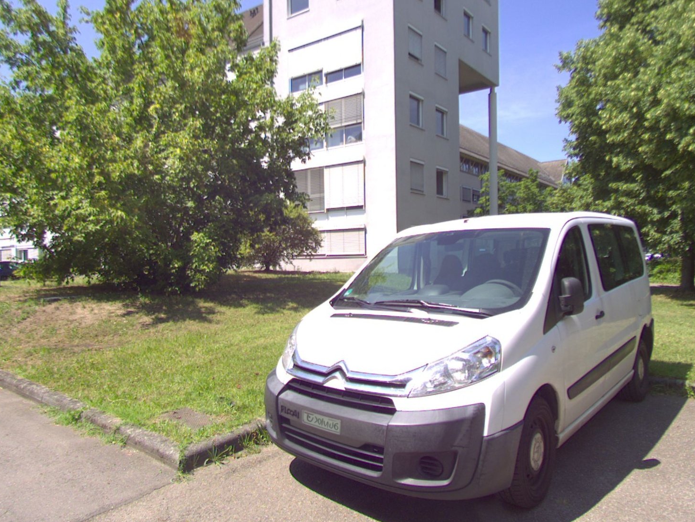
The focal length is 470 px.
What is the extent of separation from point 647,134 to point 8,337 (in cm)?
1380

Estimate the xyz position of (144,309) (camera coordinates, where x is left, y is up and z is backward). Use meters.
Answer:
(4.02, -0.94, -9.06)

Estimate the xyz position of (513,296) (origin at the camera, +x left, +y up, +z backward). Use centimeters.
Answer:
(-107, -22, -318)

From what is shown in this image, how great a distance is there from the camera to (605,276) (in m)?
4.01

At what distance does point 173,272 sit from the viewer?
391 inches

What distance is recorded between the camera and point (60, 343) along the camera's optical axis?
291 inches

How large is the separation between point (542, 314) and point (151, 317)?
7.48 meters

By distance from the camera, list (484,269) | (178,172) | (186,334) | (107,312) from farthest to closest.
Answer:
1. (178,172)
2. (107,312)
3. (186,334)
4. (484,269)

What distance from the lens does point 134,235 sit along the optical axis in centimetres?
956

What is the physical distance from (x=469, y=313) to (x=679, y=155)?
463 inches

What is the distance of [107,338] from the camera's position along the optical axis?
24.6 ft

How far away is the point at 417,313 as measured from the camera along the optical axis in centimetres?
321

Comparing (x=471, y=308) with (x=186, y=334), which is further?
(x=186, y=334)

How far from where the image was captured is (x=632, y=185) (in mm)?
15652

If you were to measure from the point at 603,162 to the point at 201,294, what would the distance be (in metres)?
15.6

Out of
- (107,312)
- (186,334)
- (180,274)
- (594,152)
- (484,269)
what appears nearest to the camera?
(484,269)

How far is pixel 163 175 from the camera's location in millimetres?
10789

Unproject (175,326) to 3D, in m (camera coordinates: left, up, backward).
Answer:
(3.03, -1.12, -8.12)

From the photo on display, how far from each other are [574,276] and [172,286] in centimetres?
1022

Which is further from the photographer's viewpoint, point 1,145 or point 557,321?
point 1,145

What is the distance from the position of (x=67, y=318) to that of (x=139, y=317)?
1.34 metres

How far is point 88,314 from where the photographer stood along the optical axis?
864 cm

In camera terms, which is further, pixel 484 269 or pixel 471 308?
pixel 484 269
